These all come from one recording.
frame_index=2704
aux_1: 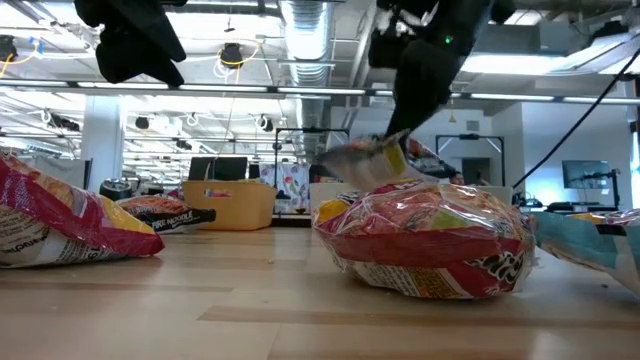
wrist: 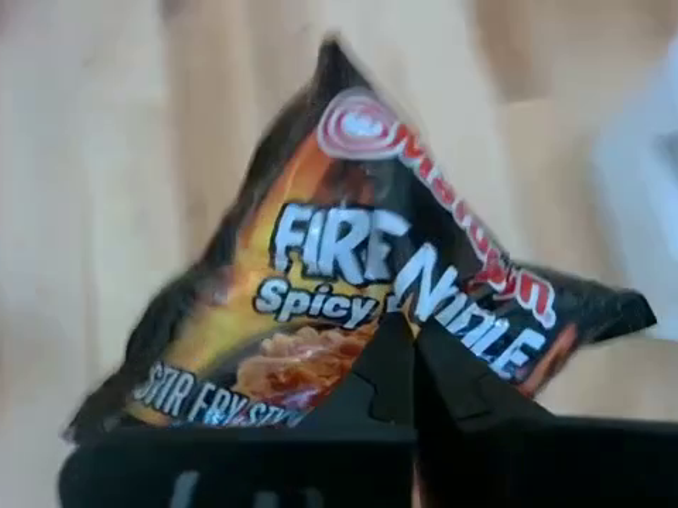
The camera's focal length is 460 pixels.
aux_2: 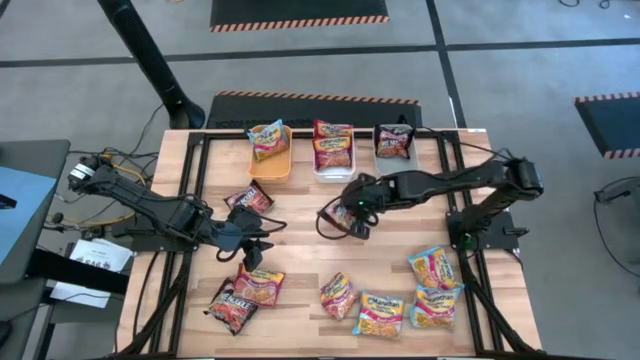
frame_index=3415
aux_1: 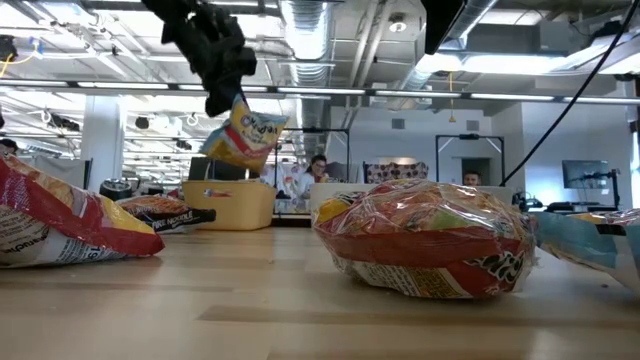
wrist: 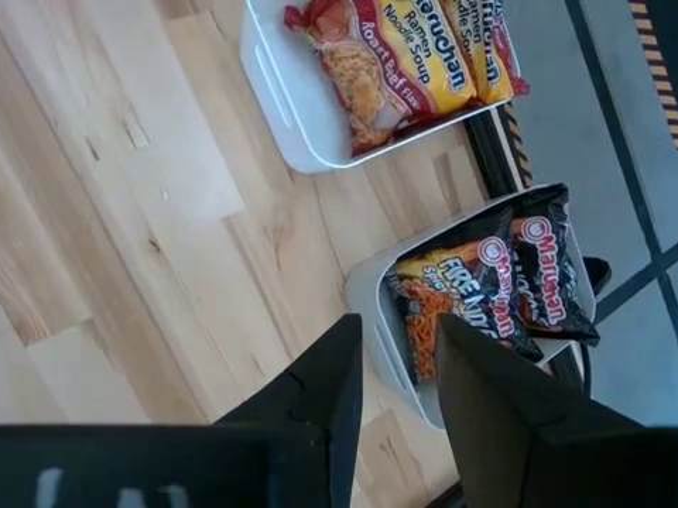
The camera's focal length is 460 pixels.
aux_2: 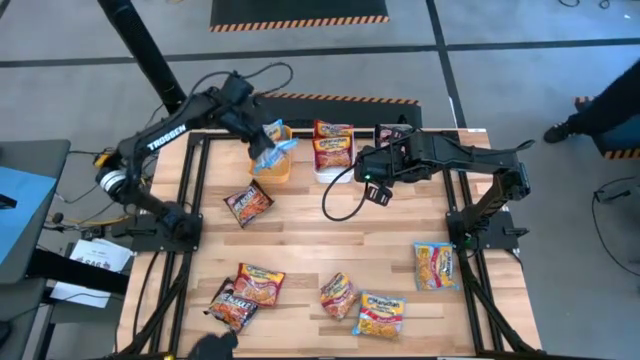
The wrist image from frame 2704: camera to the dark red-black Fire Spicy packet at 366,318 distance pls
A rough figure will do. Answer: Close to 11cm.
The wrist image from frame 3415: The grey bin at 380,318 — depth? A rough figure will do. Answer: 33cm.
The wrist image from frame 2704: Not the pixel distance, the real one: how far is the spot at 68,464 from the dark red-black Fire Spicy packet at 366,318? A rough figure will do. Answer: Looks like 7cm.
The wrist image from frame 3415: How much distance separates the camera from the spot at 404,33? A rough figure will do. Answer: Approximately 33cm.
